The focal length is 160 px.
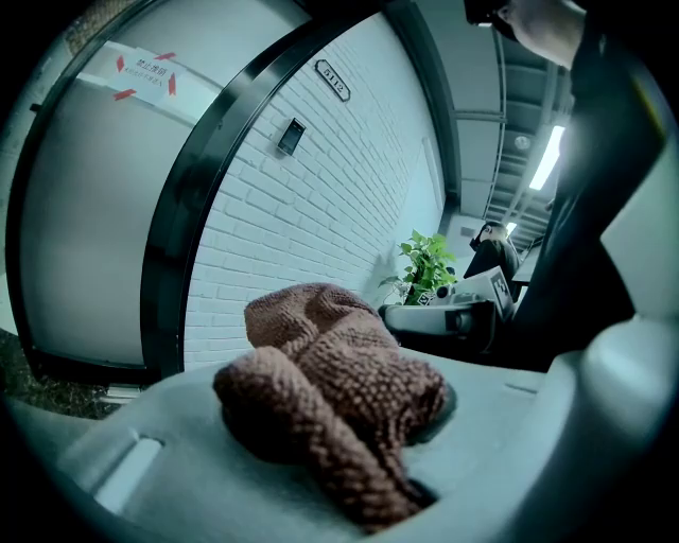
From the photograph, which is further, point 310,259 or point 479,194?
point 479,194

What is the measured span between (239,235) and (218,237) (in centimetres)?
7.6

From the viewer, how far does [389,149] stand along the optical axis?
1010 mm

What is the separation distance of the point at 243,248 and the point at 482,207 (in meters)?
3.65

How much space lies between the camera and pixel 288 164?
559 millimetres

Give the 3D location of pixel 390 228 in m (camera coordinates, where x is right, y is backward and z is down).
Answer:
(0.452, -1.375, -0.364)

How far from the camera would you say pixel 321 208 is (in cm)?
76.1

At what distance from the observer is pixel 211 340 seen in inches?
20.59

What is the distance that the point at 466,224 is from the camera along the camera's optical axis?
279.9cm

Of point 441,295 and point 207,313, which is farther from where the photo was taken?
point 207,313

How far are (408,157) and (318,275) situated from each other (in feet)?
4.53

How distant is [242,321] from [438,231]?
3566mm

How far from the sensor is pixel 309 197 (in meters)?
0.69

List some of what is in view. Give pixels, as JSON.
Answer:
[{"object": "bunched brown cloth", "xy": [341, 403]}]

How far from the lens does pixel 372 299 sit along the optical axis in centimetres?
155.2

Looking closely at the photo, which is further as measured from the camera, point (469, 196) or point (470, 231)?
point (470, 231)

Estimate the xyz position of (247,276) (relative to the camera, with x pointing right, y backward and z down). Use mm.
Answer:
(-371, -587, 29)

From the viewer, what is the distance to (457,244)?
9.309ft
